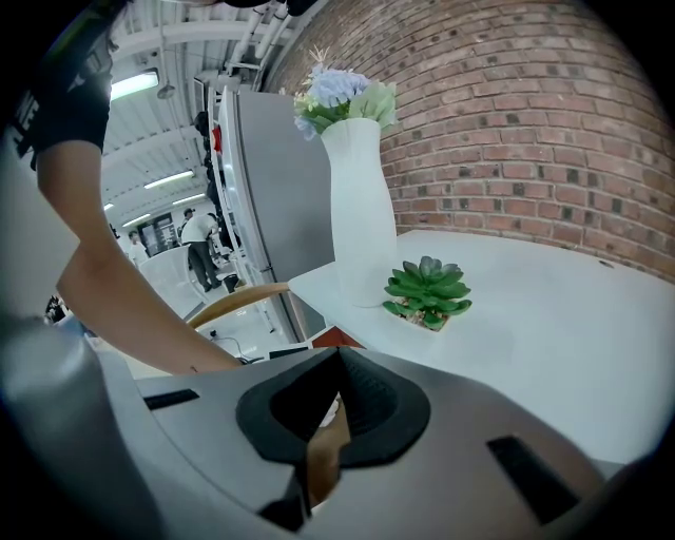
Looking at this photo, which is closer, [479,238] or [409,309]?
[409,309]

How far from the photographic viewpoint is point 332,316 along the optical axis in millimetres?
214

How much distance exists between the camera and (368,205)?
17.5 centimetres

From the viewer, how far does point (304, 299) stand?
286 millimetres

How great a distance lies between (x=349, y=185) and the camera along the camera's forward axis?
0.174 metres

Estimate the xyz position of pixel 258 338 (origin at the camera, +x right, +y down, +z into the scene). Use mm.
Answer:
(-747, 655, 1313)

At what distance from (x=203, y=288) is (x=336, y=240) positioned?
3332 mm

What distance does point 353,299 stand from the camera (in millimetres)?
222

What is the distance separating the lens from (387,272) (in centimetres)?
20.4

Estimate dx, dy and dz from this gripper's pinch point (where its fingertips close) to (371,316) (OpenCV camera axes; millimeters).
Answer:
(49, 12, 94)

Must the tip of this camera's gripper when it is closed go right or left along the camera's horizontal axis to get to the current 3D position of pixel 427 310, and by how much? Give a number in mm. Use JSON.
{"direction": "right", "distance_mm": 75}

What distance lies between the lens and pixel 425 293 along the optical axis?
0.114m

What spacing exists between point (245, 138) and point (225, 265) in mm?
2790

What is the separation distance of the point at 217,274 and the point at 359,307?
126.05 inches

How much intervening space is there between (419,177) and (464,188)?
192mm

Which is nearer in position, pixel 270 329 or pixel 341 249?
pixel 341 249

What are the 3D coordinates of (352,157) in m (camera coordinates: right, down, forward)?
(0.015, -0.127, 0.163)

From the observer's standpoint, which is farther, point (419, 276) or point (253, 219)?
point (253, 219)

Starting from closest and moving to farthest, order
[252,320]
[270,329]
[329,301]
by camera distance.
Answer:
[329,301], [270,329], [252,320]

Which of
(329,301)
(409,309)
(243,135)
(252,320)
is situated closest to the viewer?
(409,309)

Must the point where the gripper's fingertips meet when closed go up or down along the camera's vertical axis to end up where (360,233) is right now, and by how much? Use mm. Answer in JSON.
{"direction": "up", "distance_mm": 93}

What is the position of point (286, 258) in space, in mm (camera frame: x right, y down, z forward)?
(-252, -39, 731)

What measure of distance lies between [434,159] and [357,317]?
0.670 metres

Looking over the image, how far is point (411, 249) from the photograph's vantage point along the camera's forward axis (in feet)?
1.451

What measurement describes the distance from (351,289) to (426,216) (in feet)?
1.946

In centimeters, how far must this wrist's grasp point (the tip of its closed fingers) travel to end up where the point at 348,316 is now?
10.4

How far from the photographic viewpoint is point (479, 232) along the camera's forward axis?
1.554 ft
